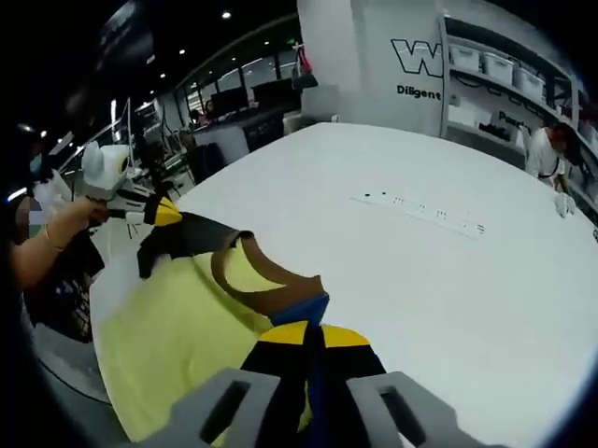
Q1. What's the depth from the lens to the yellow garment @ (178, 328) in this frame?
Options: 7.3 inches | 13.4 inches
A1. 7.3 inches

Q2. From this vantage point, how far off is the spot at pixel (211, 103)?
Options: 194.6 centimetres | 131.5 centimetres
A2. 194.6 centimetres

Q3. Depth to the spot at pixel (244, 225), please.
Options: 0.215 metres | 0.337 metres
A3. 0.337 metres

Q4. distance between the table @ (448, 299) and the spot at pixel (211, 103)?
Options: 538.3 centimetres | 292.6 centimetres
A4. 292.6 centimetres

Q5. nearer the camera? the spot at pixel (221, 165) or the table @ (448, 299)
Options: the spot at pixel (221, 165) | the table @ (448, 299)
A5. the table @ (448, 299)

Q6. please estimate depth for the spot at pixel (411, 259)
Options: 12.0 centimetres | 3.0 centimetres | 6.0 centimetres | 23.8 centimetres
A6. 23.8 centimetres

